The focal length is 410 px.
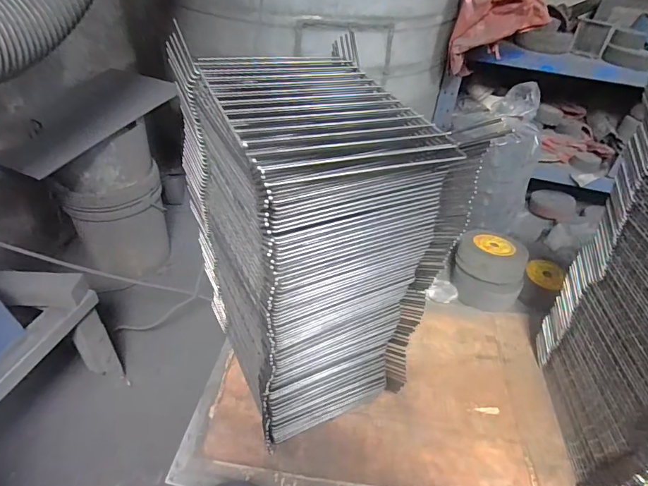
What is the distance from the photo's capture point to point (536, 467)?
1.981ft

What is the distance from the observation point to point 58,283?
951 millimetres

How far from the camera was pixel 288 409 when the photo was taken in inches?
22.27

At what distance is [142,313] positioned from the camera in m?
1.351

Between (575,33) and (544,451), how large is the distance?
5.216 feet

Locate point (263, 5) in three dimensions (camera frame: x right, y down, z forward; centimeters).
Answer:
(-18.0, -71.2, 123.4)

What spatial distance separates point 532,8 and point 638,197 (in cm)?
101.3

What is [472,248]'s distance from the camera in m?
0.862

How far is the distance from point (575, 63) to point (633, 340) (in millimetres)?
1437

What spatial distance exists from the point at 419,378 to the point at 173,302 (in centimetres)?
96.6

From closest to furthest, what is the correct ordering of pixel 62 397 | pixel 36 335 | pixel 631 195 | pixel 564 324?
pixel 631 195 < pixel 564 324 < pixel 36 335 < pixel 62 397

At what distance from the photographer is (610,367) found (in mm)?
559

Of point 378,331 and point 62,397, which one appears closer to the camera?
point 378,331

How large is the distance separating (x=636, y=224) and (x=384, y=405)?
44.9 centimetres

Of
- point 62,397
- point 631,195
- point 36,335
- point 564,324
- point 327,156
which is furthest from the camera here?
point 62,397

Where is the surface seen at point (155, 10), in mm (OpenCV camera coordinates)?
(-756, -1044, 1870)

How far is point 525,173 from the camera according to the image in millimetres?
1580

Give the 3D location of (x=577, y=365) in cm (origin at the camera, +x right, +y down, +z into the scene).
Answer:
(39.7, 19.1, 63.0)

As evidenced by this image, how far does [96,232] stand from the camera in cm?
134.3

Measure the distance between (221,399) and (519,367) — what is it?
52.8 cm

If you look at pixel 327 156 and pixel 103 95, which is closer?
pixel 327 156

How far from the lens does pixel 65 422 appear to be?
3.450ft

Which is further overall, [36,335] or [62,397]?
[62,397]
